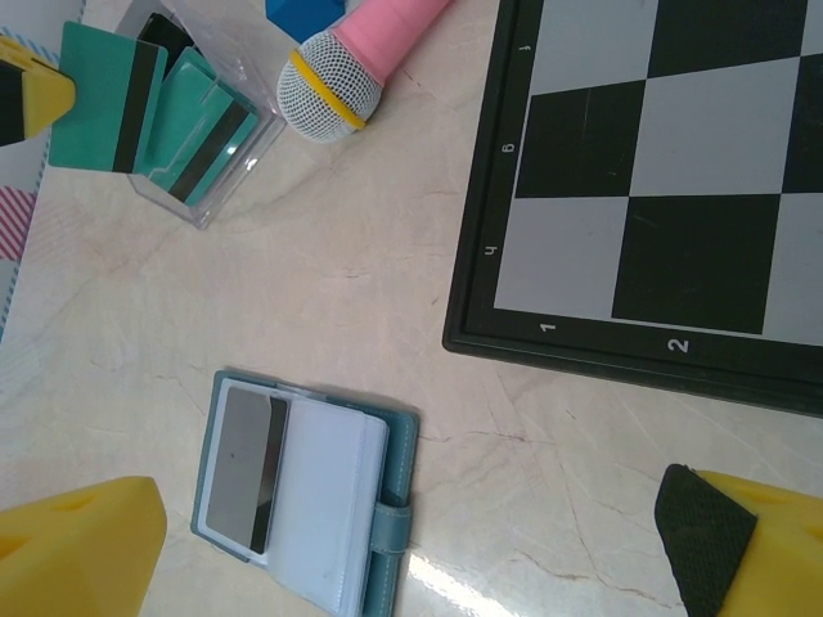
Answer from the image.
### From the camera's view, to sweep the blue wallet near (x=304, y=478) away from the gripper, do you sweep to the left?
yes

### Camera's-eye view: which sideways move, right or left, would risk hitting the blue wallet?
left

